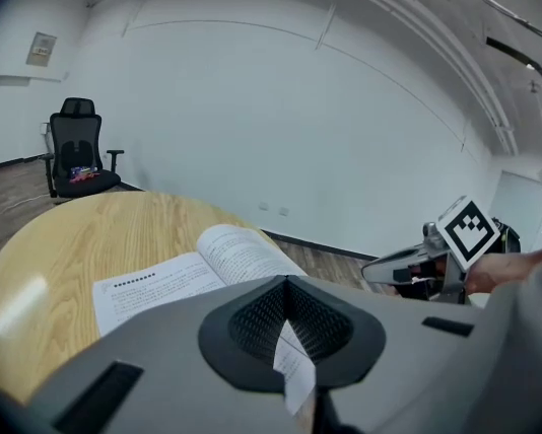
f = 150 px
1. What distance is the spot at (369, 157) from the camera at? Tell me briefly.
Approximately 134.8 centimetres.
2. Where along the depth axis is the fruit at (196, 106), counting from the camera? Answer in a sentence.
I don't see the fruit anywhere in the frame.
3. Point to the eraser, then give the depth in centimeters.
I'd need a view that shows the eraser, and this one doesn't.
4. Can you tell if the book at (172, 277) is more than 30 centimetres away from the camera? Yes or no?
no
